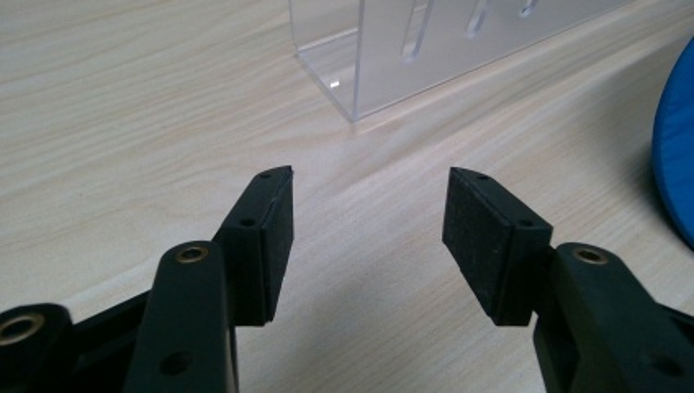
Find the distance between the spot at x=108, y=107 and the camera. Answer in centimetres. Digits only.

18.1

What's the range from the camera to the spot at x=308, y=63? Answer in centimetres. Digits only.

20.1

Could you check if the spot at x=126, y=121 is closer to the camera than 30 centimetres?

Yes

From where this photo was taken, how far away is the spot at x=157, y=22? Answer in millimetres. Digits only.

220

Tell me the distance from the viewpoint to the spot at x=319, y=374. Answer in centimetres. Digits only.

12.0

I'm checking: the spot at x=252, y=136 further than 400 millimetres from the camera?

No

